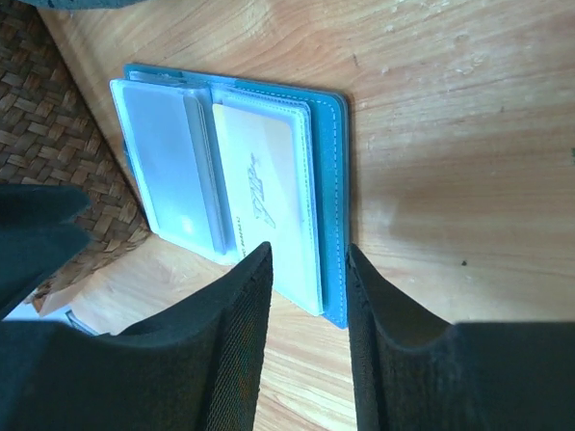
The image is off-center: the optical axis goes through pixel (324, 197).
Report the 3D vector pointing from the gripper's fingertips to the thin credit card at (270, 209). Axes: x right, y up, z forward. Units: millimeters.
=> (-17, 14, 25)
